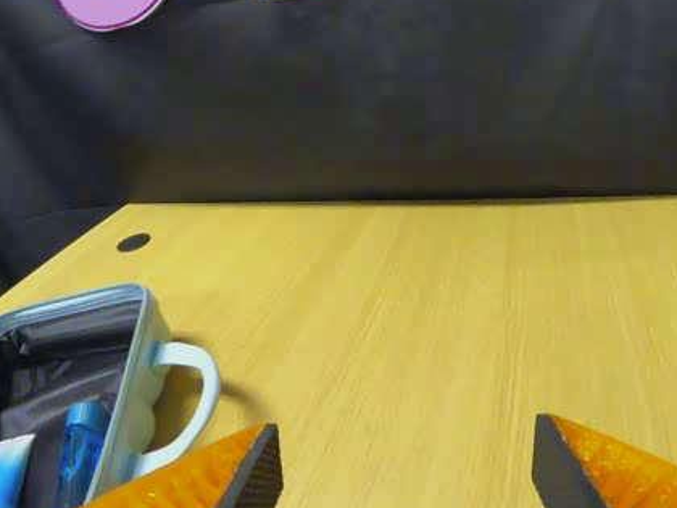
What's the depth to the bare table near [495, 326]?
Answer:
466 millimeters
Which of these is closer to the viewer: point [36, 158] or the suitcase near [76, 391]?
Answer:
the suitcase near [76, 391]
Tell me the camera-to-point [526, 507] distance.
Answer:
295 millimeters
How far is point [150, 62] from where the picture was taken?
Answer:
679 millimeters
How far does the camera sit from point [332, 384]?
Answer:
440 millimeters
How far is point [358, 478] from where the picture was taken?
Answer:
348 millimeters
